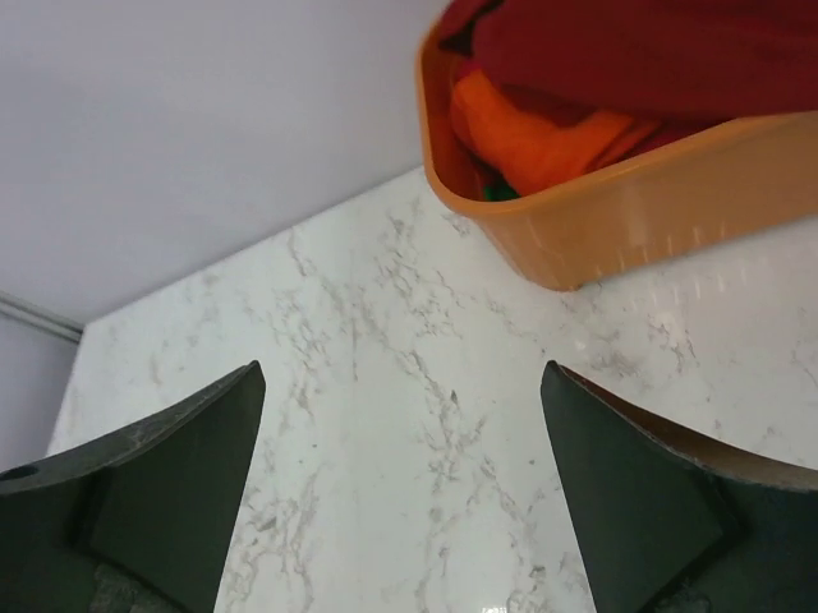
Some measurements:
In the direction the gripper is pointing, how far off is the red cloth @ (699, 60)? Use a full sentence.
Answer: Along the tool axis, the red cloth @ (699, 60) sits beyond the tool tip by 8.8 inches.
Would a move to the left bring the gripper in line with the red cloth @ (699, 60)?
Answer: no
